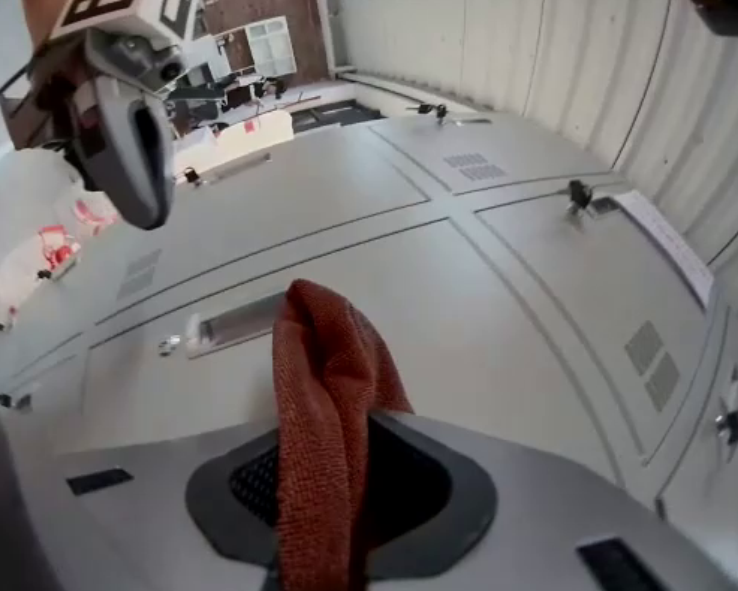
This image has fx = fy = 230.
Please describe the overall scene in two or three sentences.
The photo shows a wide-angle view of a bank of light grey locker doors, several of which have keys in their locks. A reddish-brown cloth is in the foreground at a grey and black gripper, and part of another robotic device appears at the upper left. A corrugated white wall and a cluttered room are visible in the background.
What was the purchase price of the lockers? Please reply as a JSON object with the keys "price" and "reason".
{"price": null, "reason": "The price of the lockers cannot be determined from the photo."}
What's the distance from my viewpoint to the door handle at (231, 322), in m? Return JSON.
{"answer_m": 0.156}
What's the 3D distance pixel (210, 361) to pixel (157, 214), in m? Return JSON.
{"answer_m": 0.110}
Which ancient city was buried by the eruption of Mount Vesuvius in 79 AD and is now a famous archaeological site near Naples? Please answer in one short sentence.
The city was Pompeii.
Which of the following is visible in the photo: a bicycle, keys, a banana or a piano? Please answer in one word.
Keys
